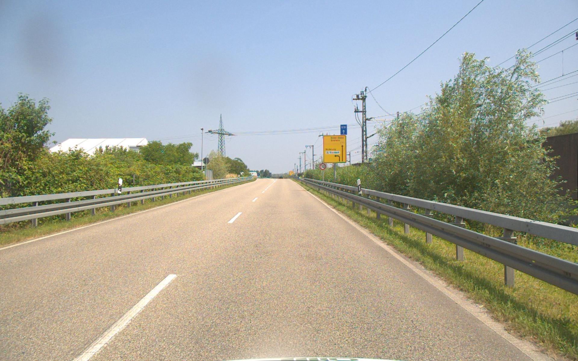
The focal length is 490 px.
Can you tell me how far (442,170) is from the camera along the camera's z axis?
16731mm

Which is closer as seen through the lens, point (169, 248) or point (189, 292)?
point (189, 292)

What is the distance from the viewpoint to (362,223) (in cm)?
1453

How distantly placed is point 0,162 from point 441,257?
1230 cm

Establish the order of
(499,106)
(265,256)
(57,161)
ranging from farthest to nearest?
(57,161) → (499,106) → (265,256)

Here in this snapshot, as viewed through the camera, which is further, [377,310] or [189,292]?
[189,292]

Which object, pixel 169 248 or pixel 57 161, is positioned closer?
pixel 169 248

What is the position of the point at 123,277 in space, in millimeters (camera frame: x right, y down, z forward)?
(-2458, 1378, 7031)

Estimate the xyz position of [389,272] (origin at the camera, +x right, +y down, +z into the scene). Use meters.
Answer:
(1.48, 1.39, 7.51)

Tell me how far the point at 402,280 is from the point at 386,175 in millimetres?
15434

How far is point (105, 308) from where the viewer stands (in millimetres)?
5472

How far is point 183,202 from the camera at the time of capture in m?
23.8

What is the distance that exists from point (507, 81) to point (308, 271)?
1102cm

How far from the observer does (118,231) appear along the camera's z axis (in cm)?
1224

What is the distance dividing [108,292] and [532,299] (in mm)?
5219

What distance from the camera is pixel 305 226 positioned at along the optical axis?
45.0ft

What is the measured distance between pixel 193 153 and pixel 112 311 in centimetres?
4272

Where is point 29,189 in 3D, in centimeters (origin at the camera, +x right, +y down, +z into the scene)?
(-807, 35, 1482)

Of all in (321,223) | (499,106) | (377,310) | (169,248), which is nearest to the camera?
(377,310)

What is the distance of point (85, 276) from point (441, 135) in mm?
11754

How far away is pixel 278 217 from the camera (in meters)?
16.2

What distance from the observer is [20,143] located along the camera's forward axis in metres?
14.4

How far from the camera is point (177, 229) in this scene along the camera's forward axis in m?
12.7
